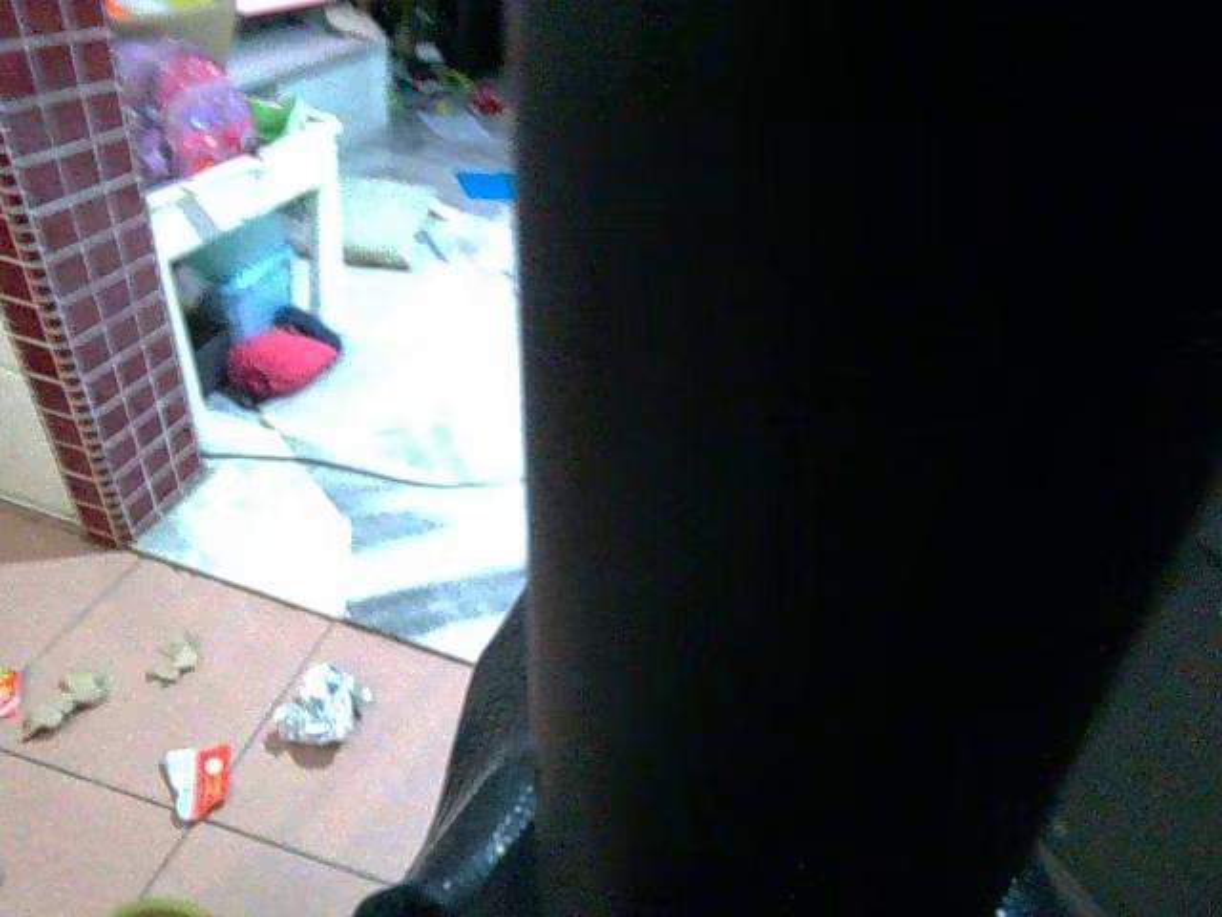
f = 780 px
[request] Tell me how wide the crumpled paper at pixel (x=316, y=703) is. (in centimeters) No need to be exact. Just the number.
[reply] 9
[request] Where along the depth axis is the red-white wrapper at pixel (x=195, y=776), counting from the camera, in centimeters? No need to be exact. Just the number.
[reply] 85
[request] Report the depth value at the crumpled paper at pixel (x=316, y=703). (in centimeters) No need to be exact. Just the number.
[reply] 90
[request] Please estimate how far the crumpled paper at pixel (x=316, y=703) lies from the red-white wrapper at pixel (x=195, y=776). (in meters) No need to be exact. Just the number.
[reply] 0.14
